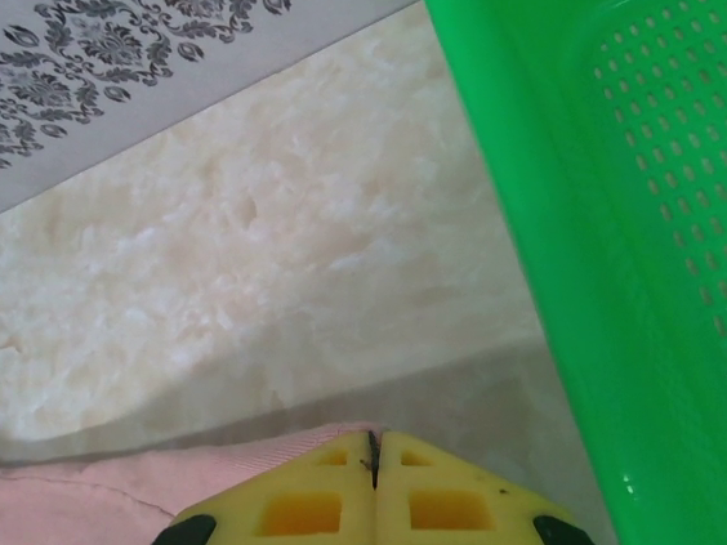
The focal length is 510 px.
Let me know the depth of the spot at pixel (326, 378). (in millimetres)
Approximately 253 mm.
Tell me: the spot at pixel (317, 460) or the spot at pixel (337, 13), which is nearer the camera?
The spot at pixel (317, 460) is closer.
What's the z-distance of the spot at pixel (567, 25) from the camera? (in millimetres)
214 mm from the camera.
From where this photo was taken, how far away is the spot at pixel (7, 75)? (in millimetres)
About 281 mm from the camera.
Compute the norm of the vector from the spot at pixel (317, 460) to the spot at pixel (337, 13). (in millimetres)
About 255 mm, straight-line.
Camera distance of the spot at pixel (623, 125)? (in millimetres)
About 207 mm from the camera.
